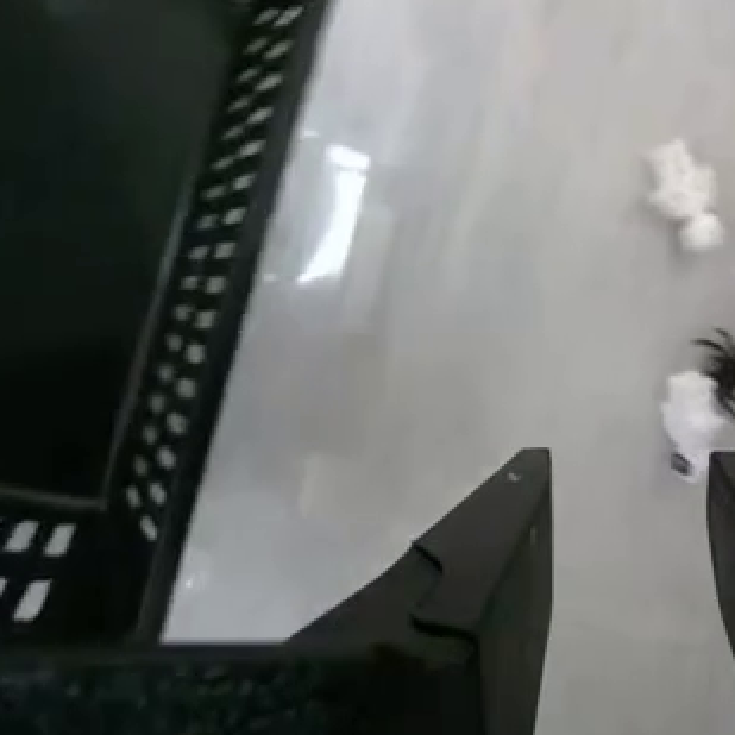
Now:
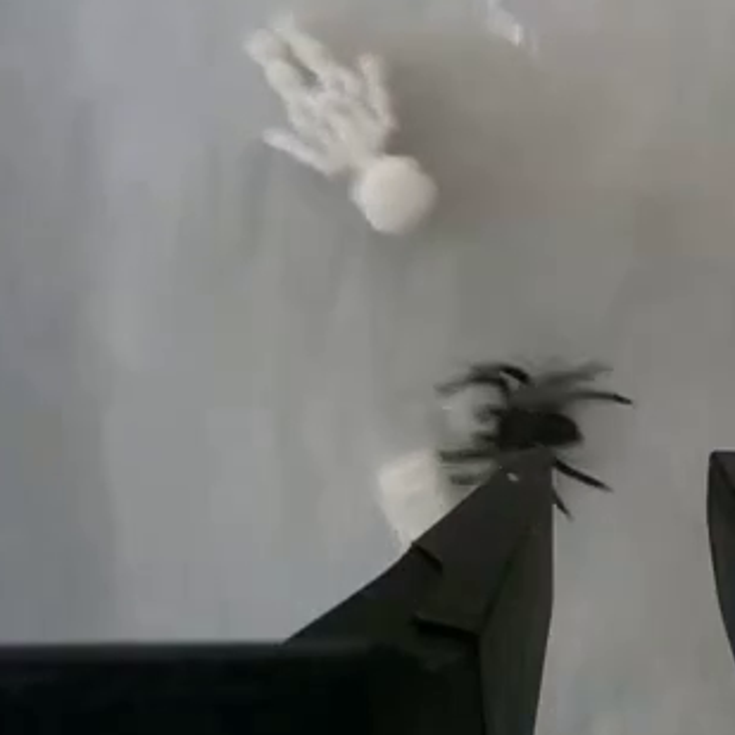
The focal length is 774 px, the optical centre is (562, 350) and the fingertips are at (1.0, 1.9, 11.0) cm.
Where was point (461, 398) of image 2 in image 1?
[701, 348]
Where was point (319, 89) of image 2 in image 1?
[685, 177]
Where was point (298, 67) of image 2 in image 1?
[678, 166]
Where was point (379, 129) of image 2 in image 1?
[707, 201]
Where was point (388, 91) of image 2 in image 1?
[715, 183]
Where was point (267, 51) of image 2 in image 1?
[666, 155]
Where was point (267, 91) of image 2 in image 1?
[653, 175]
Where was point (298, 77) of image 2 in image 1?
[677, 170]
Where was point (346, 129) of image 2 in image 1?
[692, 198]
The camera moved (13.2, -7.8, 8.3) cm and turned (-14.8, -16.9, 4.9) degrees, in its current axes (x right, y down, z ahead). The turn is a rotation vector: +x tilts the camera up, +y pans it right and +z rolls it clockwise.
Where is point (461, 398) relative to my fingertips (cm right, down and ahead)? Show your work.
Match in image 1: (701, 348)
Lens distortion: small
With the camera's turn undone = (701, 348) rotated by (14.8, 16.9, -4.9) degrees = (960, 106)
Disparity in x = 960 - 461 = 499 px
Pixels from centre = 960 - 562 = 398 px
Depth = (focal length · move right - pixels from centre · move ahead) / disparity = (774 · 13.2 - 398 · 8.3) / 499 = (10216.8 - 3303.4) / 499 = 6913.4 / 499 = 13.9 cm
Right of the camera = (x - centre x) · depth / focal length = (461 - 562) · 13.9 / 774 = -1.8 cm
Down from the camera = (y - centre y) · depth / focal length = (398 - 350) · 13.9 / 774 = 0.9 cm
From the fingertips = (right, down, depth) - fingertips = (-1.8, 0.9, 13.9) - (1.0, 1.9, 11.0) = (-2.8, -1.0, 2.9) cm
Would closing now pinch that exact spot? no
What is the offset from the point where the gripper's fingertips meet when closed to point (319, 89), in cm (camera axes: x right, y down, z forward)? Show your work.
Match in image 1: (685, 177)
Lens distortion: small
With the camera's turn undone = (685, 177) rotated by (14.8, 16.9, -4.9) degrees = (939, -107)
Disparity in x = 939 - 319 = 620 px
Pixels from centre = 939 - 562 = 377 px
Depth = (focal length · move right - pixels from centre · move ahead) / disparity = (774 · 13.2 - 377 · 8.3) / 620 = (10216.8 - 3129.1) / 620 = 7087.7 / 620 = 11.4 cm
Right of the camera = (x - centre x) · depth / focal length = (319 - 562) · 11.4 / 774 = -3.6 cm
Down from the camera = (y - centre y) · depth / focal length = (89 - 350) · 11.4 / 774 = -3.8 cm
From the fingertips = (right, down, depth) - fingertips = (-3.6, -3.8, 11.4) - (1.0, 1.9, 11.0) = (-4.6, -5.7, 0.4) cm
Would closing now pinch that exact spot? no
